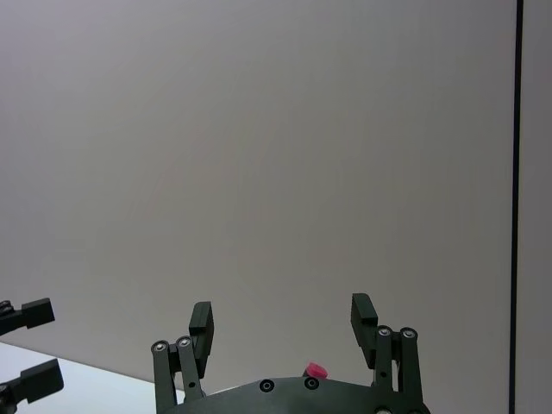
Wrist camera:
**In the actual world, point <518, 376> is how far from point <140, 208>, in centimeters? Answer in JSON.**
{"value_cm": 42}

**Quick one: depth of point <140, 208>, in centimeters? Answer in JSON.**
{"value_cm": 43}

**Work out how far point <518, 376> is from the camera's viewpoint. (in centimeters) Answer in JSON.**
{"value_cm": 28}

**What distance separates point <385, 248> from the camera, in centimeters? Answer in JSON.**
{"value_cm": 31}

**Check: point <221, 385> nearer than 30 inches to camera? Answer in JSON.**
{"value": true}

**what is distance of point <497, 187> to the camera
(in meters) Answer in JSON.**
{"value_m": 0.26}

